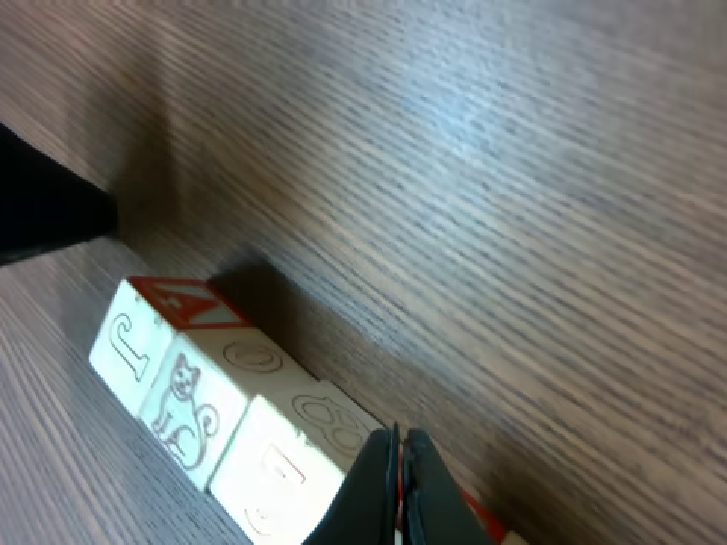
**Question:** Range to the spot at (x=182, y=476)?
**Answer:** In camera coordinates, the spot at (x=182, y=476) has a depth of 17 cm.

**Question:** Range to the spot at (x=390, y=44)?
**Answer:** In camera coordinates, the spot at (x=390, y=44) has a depth of 14 cm.

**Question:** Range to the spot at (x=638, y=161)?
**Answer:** In camera coordinates, the spot at (x=638, y=161) has a depth of 10 cm.

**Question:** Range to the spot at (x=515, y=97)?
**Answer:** In camera coordinates, the spot at (x=515, y=97) has a depth of 12 cm.

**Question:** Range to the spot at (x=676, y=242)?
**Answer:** In camera coordinates, the spot at (x=676, y=242) has a depth of 10 cm.

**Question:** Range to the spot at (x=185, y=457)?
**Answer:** In camera coordinates, the spot at (x=185, y=457) has a depth of 13 cm.

